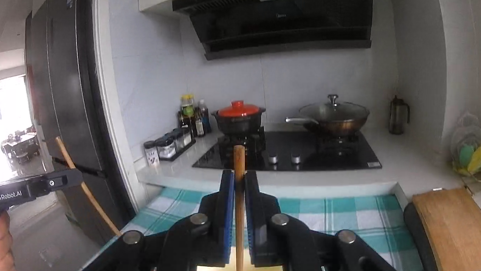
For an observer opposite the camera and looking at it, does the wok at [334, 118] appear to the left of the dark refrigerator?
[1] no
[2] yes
[2] yes

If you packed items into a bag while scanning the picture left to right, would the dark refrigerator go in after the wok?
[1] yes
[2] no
[2] no

